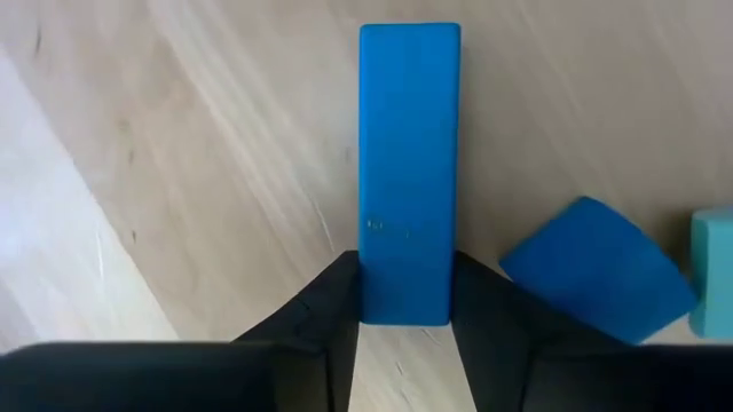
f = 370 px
> Is the blue block at (x=596, y=269) at a shallower depth than the spot at pixel (x=220, y=144)? Reply YES or NO.
YES
> how far apart the teal block at (x=714, y=275) and the spot at pixel (x=489, y=126)
Answer in a sentence.
Measured point to point, the teal block at (x=714, y=275) and the spot at pixel (x=489, y=126) are 58 mm apart.
> Along the viewing direction, how far away is the long blue bar at (x=409, y=172)? Answer in a sentence.
From the lens, the long blue bar at (x=409, y=172) is about 88 mm away.
> Give the depth of the spot at pixel (x=156, y=161) relative to the camera. Answer in a sentence.
The distance from the camera to the spot at pixel (x=156, y=161) is 108 mm.
> How far off is the teal block at (x=714, y=275) from whoever took this picture? Answer in a sentence.
The estimated depth of the teal block at (x=714, y=275) from the camera is 79 mm.
> Between the spot at pixel (x=220, y=144) and the blue block at (x=596, y=269), how far is it? Answer in a sentence.
The real-world distance between the blue block at (x=596, y=269) and the spot at pixel (x=220, y=144) is approximately 100 mm.
> Tell me the distance from the viewpoint to the spot at pixel (x=393, y=350). Answer in a sentence.
In this image, the depth of the spot at pixel (x=393, y=350) is roughly 107 mm.
